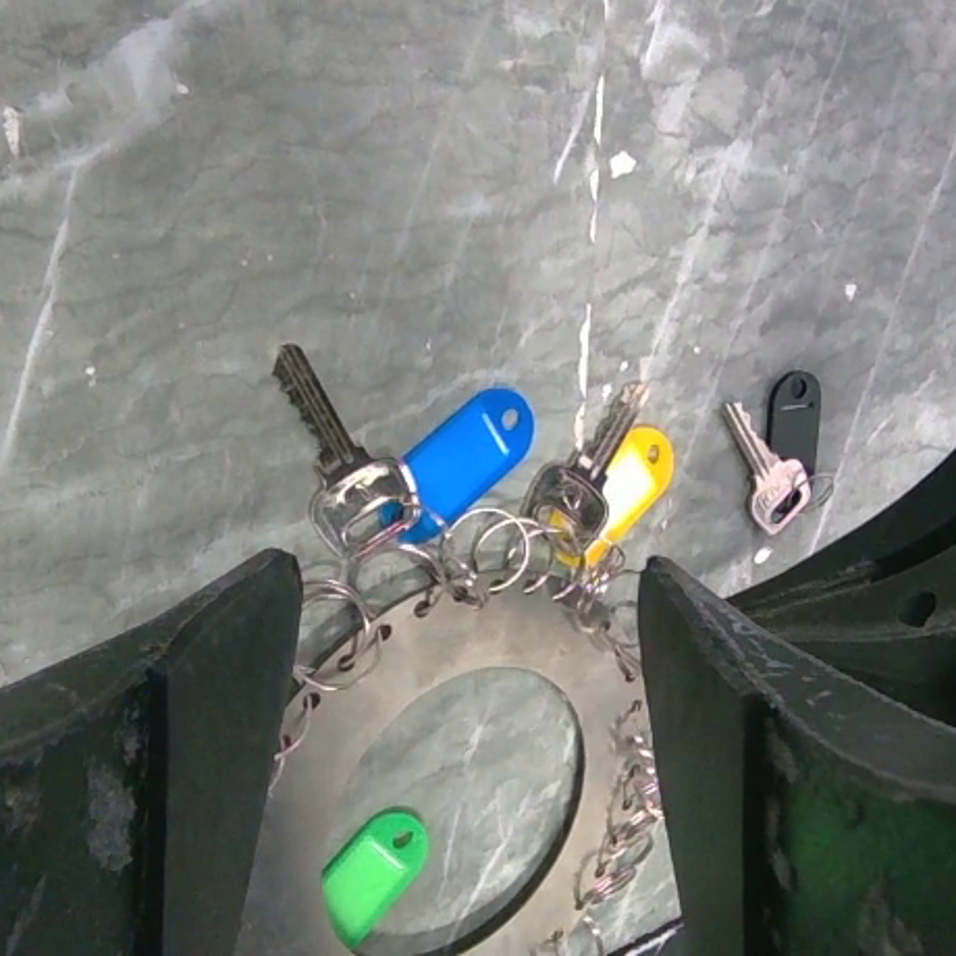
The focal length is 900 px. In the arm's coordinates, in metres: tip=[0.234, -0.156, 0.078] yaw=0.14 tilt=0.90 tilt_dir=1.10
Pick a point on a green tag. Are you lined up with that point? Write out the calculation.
Green tag: at (366, 873)
Going straight down, the gripper lands at: (297, 491)
Offset right in the picture ≈ 0.016 m
Offset up in the picture ≈ -0.105 m
Picture right, in the arm's axes = (cos(yaw), sin(yaw)) = (cos(0.14), sin(0.14)) = (0.990, 0.140)
Picture up, in the arm's axes = (-sin(yaw), cos(yaw)) = (-0.140, 0.990)
Move = offset right × picture right + offset up × picture up = 0.016 × (0.990, 0.140) + (-0.105) × (-0.140, 0.990) = (0.031, -0.102) m
Goal = tip + move = (0.234, -0.156) + (0.031, -0.102) = (0.265, -0.258) m
Distance to move = √(0.031² + (-0.102)²) = 0.107 m
Lined up (within 0.02 m)? 0.107 ≥ 0.02, so no
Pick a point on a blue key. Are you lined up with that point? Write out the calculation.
Blue key: at (470, 452)
Going straight down, the gripper lands at: (297, 491)
Offset right in the picture ≈ 0.044 m
Offset up in the picture ≈ 0.005 m
Picture right, in the arm's axes = (cos(yaw), sin(yaw)) = (cos(0.14), sin(0.14)) = (0.990, 0.140)
Picture up, in the arm's axes = (-sin(yaw), cos(yaw)) = (-0.140, 0.990)
Move = offset right × picture right + offset up × picture up = 0.044 × (0.990, 0.140) + 0.005 × (-0.140, 0.990) = (0.043, 0.011) m
Goal = tip + move = (0.234, -0.156) + (0.043, 0.011) = (0.277, -0.145) m
Distance to move = √(0.043² + 0.011²) = 0.044 m
Lined up (within 0.02 m)? 0.044 ≥ 0.02, so no
